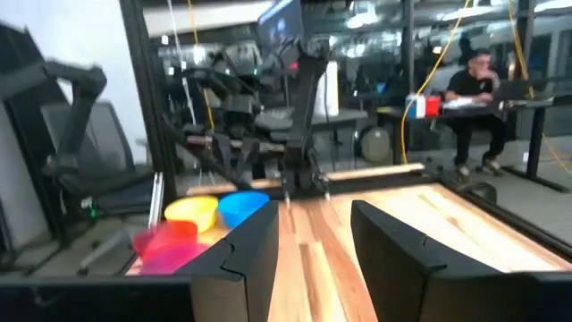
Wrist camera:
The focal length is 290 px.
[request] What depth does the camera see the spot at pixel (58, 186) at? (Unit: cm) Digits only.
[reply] 73.3
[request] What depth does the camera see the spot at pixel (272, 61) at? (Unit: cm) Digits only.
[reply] 64.0
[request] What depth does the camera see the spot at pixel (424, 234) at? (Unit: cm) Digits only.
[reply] 7.5
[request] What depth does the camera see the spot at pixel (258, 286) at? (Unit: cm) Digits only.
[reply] 7.0
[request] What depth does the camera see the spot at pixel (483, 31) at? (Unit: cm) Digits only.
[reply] 298.7
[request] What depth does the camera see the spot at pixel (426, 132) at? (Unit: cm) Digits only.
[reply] 351.7
